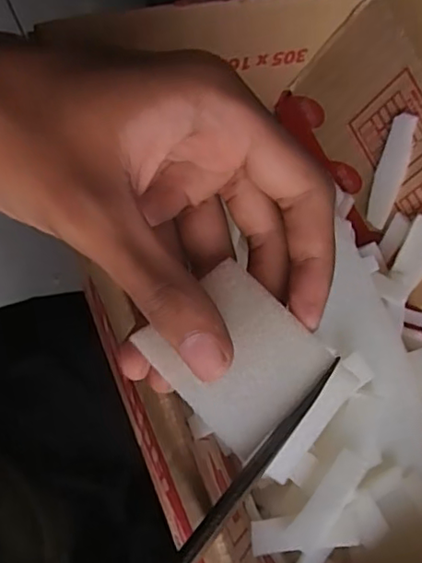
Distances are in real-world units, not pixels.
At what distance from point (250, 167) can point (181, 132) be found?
0.081ft

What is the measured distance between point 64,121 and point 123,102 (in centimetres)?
1.6

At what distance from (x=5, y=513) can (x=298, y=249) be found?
304 mm

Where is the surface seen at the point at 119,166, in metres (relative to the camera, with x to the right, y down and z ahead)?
(-0.024, -0.031, 0.165)

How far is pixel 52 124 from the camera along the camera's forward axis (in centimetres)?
16.0

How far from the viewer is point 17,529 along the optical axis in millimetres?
378

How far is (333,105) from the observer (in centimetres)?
31.1

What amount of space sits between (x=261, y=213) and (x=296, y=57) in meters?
0.155

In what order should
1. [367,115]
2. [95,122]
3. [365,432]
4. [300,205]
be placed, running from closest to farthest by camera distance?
[95,122] < [300,205] < [365,432] < [367,115]

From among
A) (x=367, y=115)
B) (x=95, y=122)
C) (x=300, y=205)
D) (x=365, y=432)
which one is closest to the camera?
(x=95, y=122)

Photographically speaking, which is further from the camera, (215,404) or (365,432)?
(365,432)

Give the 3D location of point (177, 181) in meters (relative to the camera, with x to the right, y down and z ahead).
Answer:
(-0.010, -0.032, 0.194)

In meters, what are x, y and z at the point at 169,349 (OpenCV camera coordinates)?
(-0.012, 0.022, 0.182)

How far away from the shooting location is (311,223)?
181 mm

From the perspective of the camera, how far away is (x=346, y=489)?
21.3 centimetres

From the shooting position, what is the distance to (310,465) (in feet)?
0.725

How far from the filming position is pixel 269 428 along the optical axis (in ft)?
0.576

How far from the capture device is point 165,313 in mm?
169

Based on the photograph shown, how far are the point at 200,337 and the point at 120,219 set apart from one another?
0.040 meters

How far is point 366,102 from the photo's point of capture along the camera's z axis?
298 millimetres

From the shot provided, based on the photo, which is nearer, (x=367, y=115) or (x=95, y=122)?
(x=95, y=122)

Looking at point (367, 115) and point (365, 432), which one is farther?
point (367, 115)

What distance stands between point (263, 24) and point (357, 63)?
0.171ft
